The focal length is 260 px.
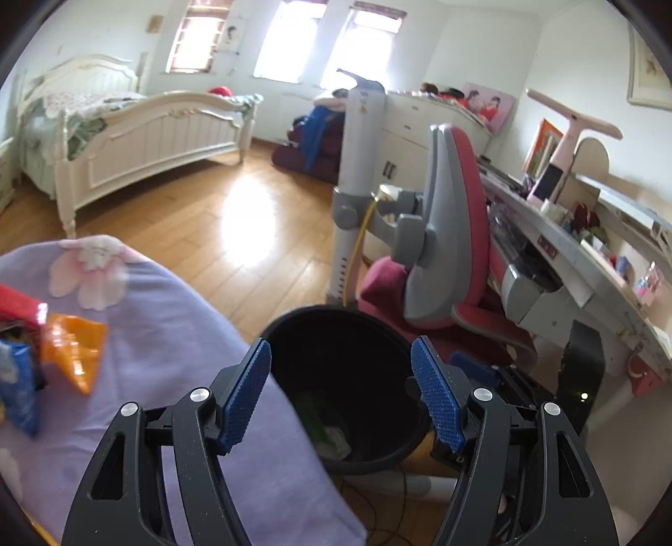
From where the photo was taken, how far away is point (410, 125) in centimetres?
175.2

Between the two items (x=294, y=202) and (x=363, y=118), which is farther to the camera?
(x=294, y=202)

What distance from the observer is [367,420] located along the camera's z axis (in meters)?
0.482

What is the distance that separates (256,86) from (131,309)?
11.691 feet

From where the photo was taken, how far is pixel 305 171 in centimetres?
229.8

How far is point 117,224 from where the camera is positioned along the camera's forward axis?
1008 mm

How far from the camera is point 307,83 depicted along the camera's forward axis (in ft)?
7.992

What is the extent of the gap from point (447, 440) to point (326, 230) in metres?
1.563

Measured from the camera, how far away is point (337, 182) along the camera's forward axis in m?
2.363

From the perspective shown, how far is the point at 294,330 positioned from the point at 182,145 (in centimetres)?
176.8

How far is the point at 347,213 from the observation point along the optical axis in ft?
1.631

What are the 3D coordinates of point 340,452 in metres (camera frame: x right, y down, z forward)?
(0.007, 0.359, 0.456)

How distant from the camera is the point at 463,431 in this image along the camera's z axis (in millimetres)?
61

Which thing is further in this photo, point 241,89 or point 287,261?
point 241,89

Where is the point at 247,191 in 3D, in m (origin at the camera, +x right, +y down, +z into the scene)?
(-0.651, -0.636, 1.719)

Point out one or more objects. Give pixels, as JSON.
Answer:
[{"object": "crinkled orange wrapper", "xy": [74, 353]}, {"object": "blue packet", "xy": [17, 387]}]

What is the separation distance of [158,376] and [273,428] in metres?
0.096

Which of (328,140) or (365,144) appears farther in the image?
(328,140)
